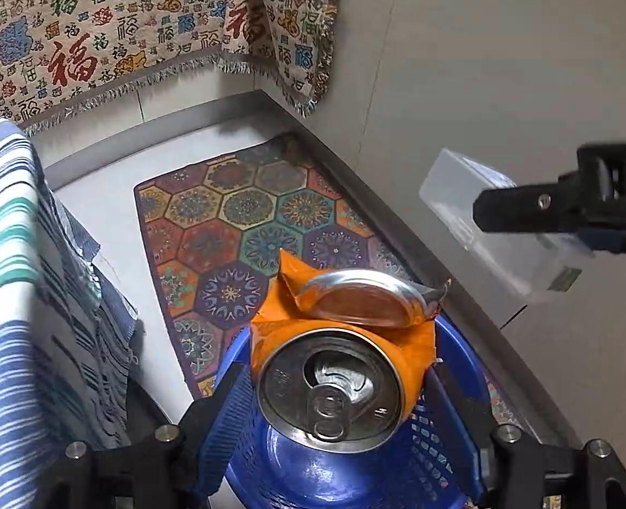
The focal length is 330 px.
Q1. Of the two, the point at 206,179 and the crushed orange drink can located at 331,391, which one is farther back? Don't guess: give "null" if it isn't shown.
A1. the point at 206,179

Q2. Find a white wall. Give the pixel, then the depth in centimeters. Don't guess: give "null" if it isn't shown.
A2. 504,39, 27.3 centimetres

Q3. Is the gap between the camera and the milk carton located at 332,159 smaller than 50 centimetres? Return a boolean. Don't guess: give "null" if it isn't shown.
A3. null

